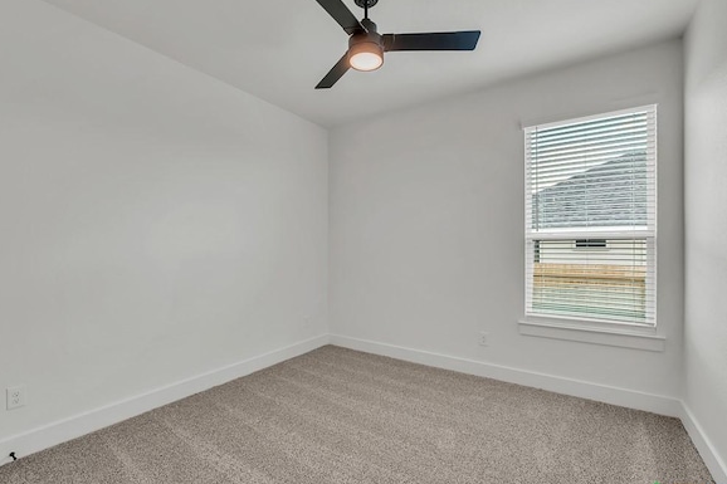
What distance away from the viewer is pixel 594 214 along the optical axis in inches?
109

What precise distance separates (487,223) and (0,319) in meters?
3.38

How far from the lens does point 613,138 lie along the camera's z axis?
2.71m

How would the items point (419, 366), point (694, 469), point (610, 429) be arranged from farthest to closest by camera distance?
1. point (419, 366)
2. point (610, 429)
3. point (694, 469)

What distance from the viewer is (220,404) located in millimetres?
2594

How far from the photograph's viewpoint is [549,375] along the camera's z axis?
114 inches

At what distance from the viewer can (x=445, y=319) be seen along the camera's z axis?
3423 millimetres

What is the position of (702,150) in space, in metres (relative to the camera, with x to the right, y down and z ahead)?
(1.89, -0.51, 2.08)

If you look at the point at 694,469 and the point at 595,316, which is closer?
the point at 694,469

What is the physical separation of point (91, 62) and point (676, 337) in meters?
4.24

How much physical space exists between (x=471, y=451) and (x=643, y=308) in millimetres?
1661

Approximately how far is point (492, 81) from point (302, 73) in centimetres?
158

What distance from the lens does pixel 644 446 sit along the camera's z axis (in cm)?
208

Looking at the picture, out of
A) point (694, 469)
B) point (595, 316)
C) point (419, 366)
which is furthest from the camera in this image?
point (419, 366)

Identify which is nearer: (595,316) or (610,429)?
(610,429)

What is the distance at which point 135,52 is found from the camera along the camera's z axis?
2.47 meters

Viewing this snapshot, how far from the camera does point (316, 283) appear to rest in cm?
409

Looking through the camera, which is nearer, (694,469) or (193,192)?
(694,469)

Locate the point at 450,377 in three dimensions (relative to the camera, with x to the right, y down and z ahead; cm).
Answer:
(77, 120, 316)

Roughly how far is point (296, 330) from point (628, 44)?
11.9 feet

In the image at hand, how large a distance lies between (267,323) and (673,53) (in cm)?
378

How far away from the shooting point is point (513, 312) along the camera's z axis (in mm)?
3078

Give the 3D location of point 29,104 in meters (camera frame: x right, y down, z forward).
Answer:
(-1.90, -0.78, 2.00)
